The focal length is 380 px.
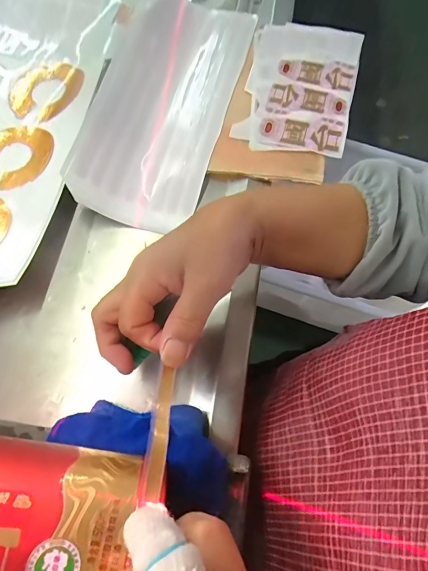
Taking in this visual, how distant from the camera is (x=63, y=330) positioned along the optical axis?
345 mm

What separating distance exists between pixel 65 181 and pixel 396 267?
11.91 inches

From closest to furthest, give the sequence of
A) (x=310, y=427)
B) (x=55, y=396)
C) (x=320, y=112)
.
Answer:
(x=310, y=427), (x=55, y=396), (x=320, y=112)

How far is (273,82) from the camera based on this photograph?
44.5 centimetres

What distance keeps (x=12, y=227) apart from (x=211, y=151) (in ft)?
0.69

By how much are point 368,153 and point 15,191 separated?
88.4cm

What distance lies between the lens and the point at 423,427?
19.9 centimetres

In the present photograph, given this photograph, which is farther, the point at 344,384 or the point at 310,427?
the point at 310,427

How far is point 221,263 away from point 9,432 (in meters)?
0.22

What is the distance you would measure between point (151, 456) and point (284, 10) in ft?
1.80

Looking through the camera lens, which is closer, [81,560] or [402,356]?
[81,560]

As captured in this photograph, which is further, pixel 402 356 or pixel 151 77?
pixel 151 77

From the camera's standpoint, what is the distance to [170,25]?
1.530ft

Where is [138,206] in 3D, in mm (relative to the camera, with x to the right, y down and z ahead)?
(-74, -77, 382)

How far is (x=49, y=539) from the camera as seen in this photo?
17.4cm

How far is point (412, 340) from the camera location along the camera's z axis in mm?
225

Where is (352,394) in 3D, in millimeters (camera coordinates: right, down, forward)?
(91, 72, 249)

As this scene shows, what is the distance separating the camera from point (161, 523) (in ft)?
0.54

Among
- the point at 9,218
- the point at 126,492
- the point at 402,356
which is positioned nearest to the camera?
the point at 126,492

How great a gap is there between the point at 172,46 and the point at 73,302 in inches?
12.97

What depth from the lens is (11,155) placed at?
409 millimetres

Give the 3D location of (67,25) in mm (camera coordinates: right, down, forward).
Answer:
(-179, -317, 487)

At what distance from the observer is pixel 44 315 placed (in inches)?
13.88
